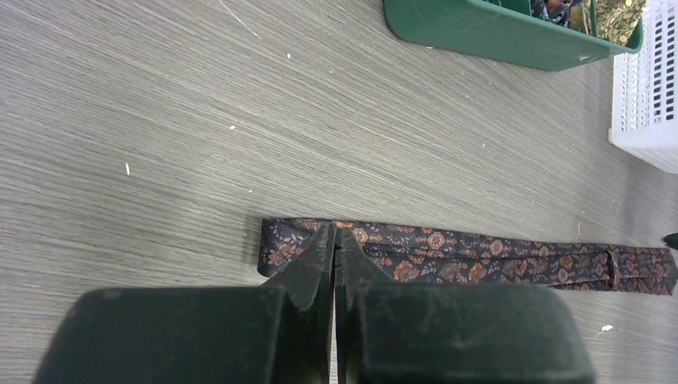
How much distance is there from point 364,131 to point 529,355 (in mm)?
269

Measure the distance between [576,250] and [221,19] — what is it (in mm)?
468

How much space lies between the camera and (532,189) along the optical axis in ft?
1.317

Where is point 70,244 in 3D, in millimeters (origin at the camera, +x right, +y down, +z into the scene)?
(-149, 28, 190)

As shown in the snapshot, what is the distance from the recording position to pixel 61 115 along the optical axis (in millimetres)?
191

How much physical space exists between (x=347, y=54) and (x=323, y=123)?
0.065 meters

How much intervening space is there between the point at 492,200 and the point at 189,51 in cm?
31.3

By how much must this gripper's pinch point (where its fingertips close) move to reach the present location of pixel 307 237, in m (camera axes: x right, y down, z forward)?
(-0.020, 0.014, 0.103)

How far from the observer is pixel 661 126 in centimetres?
42.9

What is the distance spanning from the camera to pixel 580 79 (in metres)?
0.470

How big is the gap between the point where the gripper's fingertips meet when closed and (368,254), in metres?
0.140

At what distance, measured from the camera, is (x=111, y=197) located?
7.91 inches

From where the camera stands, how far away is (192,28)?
0.228 metres

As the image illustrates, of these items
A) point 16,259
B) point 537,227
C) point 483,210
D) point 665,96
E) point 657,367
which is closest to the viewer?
point 16,259

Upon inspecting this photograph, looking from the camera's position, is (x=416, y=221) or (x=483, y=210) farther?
(x=483, y=210)

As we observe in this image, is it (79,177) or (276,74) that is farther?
(276,74)

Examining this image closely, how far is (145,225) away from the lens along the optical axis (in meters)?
0.209

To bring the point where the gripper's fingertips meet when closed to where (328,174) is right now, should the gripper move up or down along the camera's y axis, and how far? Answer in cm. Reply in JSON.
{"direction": "up", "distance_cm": 3.4}

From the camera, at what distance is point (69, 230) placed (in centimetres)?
19.0

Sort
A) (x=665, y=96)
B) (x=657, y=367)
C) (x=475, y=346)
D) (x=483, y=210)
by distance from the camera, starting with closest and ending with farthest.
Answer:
(x=475, y=346) → (x=483, y=210) → (x=665, y=96) → (x=657, y=367)

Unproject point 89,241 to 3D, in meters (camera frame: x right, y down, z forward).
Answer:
(-0.142, 0.027, 0.195)

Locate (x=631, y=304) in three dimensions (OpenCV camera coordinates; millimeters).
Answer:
(433, 163, 505)

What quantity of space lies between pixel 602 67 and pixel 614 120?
3.16 inches

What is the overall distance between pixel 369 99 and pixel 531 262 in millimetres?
256

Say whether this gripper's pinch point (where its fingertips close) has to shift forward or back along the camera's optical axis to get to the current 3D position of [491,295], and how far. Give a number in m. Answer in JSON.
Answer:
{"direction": "back", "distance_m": 0.116}

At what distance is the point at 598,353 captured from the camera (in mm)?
454

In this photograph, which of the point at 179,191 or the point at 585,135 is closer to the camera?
the point at 179,191
